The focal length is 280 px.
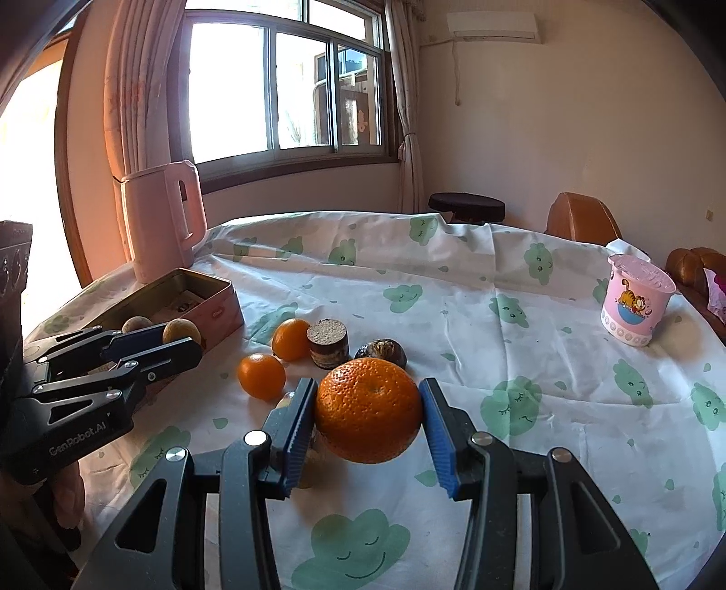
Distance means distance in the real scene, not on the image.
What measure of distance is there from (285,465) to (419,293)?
0.912 ft

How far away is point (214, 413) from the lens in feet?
0.60

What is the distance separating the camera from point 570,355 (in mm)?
217

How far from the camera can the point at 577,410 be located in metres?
0.16

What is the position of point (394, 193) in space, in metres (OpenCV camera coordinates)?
(0.238, -1.019, 2.220)

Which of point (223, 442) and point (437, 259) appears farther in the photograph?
point (437, 259)

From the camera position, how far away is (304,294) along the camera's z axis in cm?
31.8

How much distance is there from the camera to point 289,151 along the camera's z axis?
1.37 metres

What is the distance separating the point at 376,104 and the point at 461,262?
2.17 m

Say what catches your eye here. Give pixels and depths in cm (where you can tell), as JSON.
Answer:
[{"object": "cloud-print tablecloth", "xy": [499, 345], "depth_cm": 23.5}, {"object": "pink cartoon cup", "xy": [635, 301]}, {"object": "dark brown water chestnut", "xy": [381, 353]}]

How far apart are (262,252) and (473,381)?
0.37 m

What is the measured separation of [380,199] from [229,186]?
1272 mm

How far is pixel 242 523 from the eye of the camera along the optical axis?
0.144 ft

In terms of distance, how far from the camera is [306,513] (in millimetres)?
124

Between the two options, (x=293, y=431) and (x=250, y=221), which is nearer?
(x=293, y=431)

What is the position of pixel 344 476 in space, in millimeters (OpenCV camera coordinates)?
(-13, 98, 145)

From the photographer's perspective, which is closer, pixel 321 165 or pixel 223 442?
pixel 223 442

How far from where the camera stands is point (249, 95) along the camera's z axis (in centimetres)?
106.2
